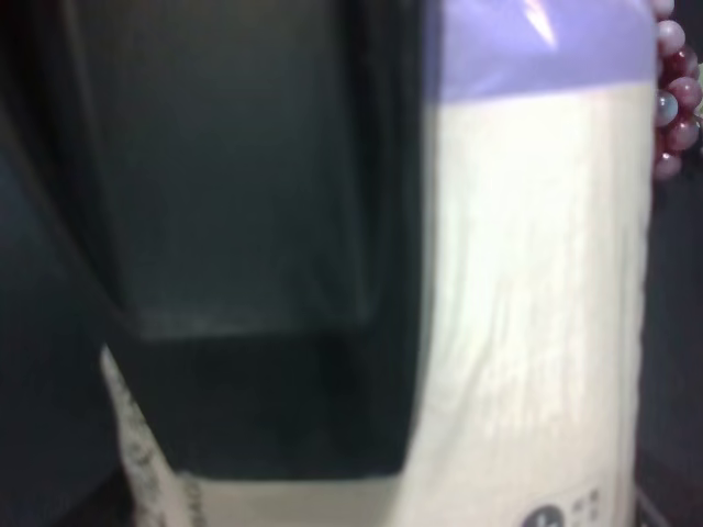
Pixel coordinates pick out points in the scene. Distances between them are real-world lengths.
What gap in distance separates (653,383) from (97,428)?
292 mm

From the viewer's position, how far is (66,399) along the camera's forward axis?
31.9cm

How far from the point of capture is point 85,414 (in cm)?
31.9

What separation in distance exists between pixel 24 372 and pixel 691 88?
0.362 metres

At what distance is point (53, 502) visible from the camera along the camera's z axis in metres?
0.310

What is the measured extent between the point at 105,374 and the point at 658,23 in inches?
12.91

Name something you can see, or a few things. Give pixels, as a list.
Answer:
- roll [538,307]

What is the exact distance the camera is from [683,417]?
14.49 inches

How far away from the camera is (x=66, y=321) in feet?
1.069

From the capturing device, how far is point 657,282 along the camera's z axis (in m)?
0.381

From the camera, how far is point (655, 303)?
378 millimetres

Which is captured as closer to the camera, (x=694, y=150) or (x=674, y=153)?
(x=674, y=153)

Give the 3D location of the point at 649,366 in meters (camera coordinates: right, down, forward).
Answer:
(0.166, 0.054, 0.370)

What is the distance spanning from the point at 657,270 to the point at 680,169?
0.211ft

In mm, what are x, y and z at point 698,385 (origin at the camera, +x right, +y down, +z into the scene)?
(195, 66, 373)

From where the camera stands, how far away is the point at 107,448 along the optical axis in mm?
318
